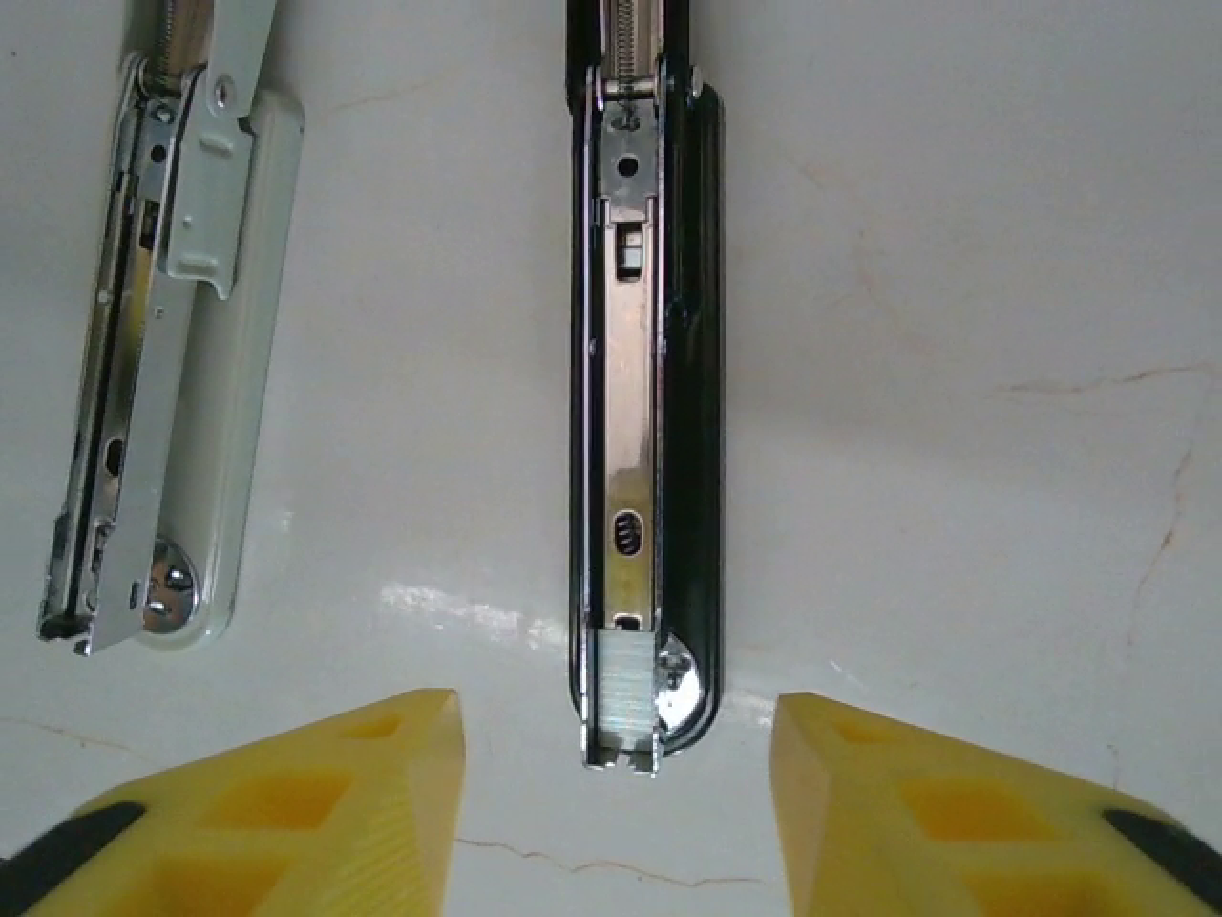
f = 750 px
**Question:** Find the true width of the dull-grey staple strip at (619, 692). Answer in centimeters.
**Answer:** approx. 1 centimetre

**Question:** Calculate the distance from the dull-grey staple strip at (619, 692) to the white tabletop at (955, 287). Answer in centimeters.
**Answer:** approx. 11 centimetres

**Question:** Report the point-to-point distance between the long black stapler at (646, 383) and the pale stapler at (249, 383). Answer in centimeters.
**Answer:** approx. 11 centimetres

